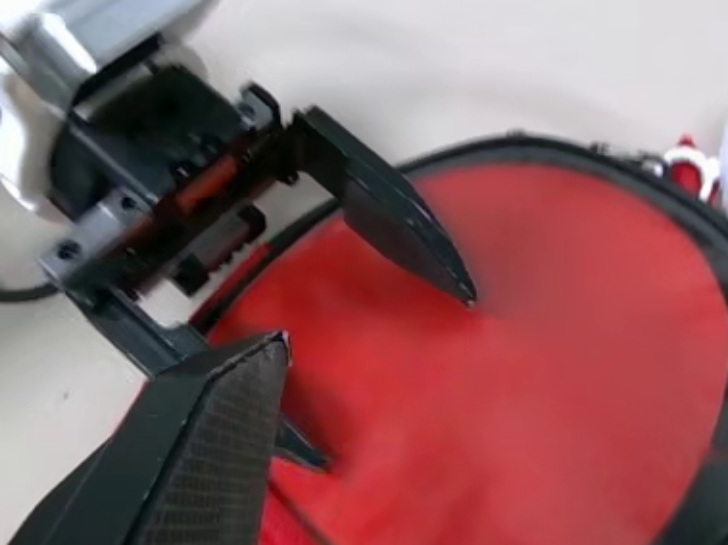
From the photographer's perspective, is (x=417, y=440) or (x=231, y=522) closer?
(x=231, y=522)

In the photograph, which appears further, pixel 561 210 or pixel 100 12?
pixel 561 210

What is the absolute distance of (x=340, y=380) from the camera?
23.2 cm

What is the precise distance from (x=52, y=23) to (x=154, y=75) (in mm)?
51

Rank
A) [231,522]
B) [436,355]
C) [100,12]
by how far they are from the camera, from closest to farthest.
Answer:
1. [231,522]
2. [100,12]
3. [436,355]

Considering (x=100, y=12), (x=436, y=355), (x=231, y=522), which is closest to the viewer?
(x=231, y=522)

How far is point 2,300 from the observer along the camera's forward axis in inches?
12.34

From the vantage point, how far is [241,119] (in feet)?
0.67

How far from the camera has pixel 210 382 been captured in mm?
82

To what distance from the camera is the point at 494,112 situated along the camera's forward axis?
333 mm

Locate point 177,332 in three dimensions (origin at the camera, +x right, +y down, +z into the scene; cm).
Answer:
(-4.8, 1.6, 20.4)

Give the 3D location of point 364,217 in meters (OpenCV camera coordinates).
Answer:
(0.001, -0.017, 0.235)

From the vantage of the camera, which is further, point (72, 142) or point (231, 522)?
point (72, 142)

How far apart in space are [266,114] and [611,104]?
177mm

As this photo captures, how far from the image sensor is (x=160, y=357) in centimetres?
19.9

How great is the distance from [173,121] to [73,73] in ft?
0.12

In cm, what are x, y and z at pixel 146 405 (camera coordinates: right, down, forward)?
(-2.2, 1.3, 7.9)

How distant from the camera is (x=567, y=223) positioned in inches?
9.97

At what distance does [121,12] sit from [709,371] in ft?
0.58

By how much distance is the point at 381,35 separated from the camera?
38.6 centimetres

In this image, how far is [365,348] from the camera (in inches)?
9.31

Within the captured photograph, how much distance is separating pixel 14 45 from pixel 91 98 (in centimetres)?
3.5

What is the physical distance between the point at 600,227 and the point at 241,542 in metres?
0.19
